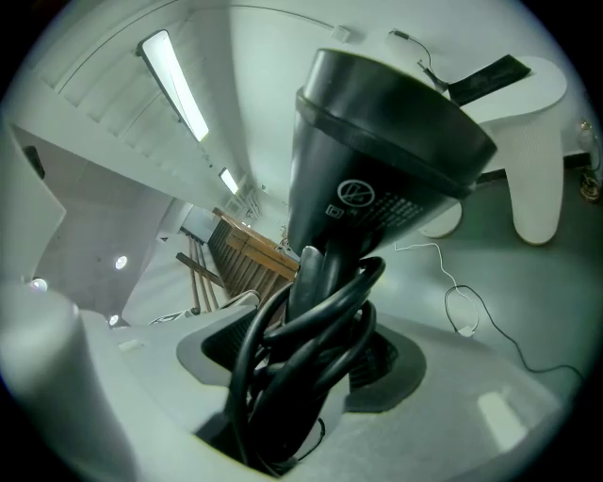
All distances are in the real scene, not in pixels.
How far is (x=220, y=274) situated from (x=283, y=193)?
2668 mm

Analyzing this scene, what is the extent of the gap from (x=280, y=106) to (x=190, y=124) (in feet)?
2.97

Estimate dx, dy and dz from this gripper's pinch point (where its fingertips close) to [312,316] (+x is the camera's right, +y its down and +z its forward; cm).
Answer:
(1.5, -0.9, -3.5)

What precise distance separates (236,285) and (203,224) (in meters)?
3.25

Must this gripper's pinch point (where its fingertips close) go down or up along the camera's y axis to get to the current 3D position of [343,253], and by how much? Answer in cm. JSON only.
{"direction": "up", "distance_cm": 4.2}

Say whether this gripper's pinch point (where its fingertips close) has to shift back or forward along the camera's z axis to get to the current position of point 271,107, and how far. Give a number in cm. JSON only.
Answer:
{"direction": "forward", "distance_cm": 107.7}

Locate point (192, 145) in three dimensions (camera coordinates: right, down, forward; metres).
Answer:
(-1.490, -1.298, 1.526)

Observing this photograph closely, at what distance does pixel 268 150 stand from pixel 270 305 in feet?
8.07

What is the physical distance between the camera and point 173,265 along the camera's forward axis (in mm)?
2661

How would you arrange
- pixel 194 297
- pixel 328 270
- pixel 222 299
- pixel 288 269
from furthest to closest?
pixel 222 299 → pixel 194 297 → pixel 288 269 → pixel 328 270

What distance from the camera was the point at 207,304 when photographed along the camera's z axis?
2082 mm

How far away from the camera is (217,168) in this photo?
97.61 inches

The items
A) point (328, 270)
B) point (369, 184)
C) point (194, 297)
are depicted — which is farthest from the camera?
point (194, 297)

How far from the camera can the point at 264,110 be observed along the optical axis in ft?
4.15

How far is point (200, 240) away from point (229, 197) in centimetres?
215.4

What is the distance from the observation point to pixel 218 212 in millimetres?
3053

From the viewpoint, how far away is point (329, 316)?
7.0 centimetres

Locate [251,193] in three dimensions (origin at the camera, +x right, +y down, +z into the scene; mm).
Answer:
(-1681, -1560, 4819)

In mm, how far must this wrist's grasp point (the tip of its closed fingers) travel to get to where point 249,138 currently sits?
2606

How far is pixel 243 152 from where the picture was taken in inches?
98.84

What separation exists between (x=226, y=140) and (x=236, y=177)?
51.30 inches

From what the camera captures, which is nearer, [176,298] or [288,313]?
[288,313]

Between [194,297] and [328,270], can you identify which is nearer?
[328,270]

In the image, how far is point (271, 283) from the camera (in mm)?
2104

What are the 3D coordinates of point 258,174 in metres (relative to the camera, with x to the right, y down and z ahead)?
(-0.982, -1.554, 3.297)

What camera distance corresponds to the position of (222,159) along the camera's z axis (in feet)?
8.15

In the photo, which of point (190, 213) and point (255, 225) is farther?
point (255, 225)
